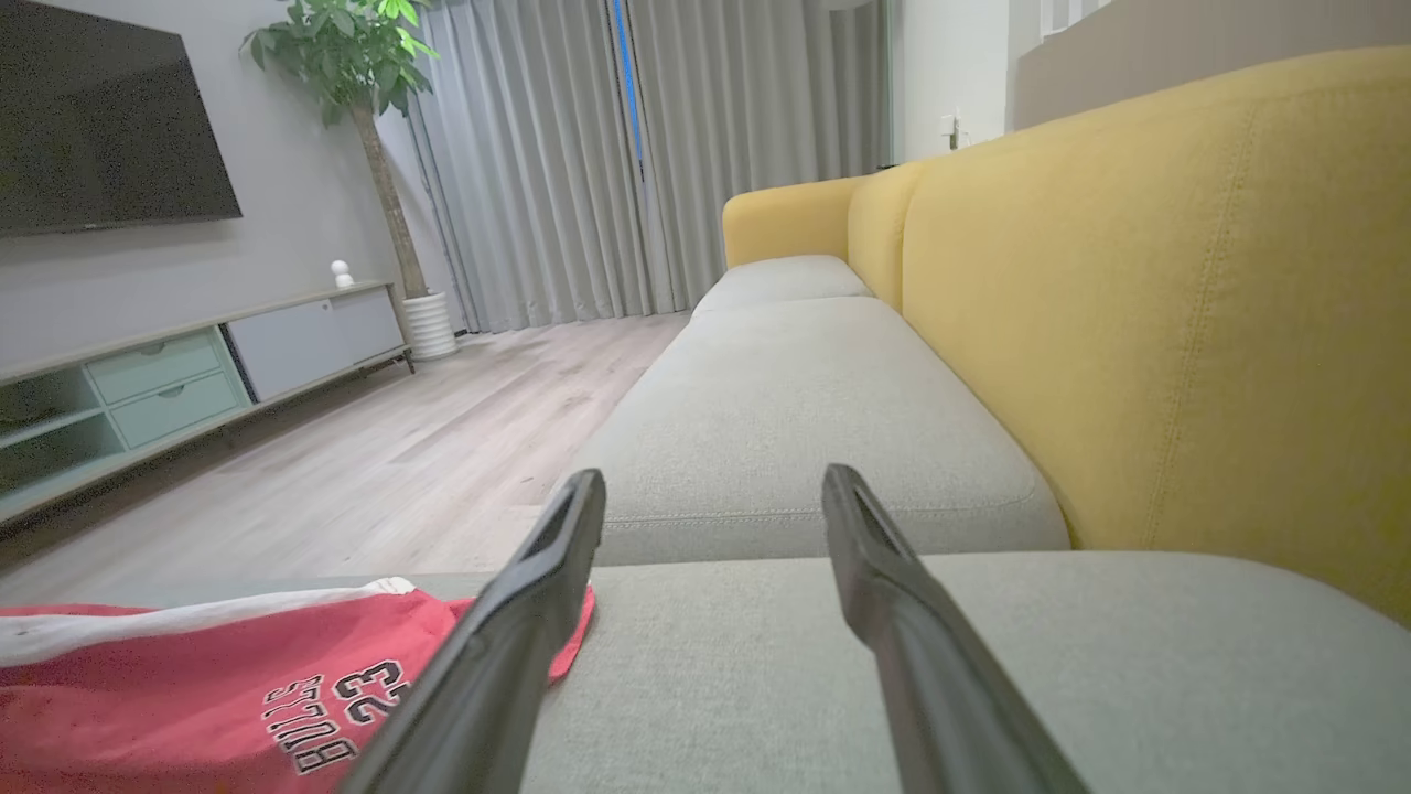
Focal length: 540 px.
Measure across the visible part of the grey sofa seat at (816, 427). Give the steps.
Real span ≈ 51.1 cm
Edges: (593, 436), (996, 421)
Apparent span = sqrt((996 - 593)^2 + (436 - 421)^2) = 403 px
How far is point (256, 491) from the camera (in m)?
1.67
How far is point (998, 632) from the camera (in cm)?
31.2
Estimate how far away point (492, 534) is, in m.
1.23
